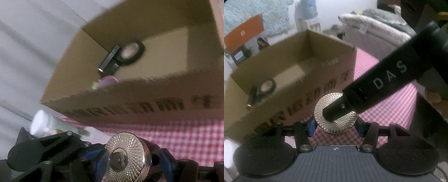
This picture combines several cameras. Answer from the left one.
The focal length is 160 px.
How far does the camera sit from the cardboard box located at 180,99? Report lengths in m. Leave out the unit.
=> 0.164
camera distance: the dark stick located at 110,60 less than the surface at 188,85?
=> no
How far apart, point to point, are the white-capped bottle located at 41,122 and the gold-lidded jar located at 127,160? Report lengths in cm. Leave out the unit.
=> 21.8
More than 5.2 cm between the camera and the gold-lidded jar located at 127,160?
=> yes
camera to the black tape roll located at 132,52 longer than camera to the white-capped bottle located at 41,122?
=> yes
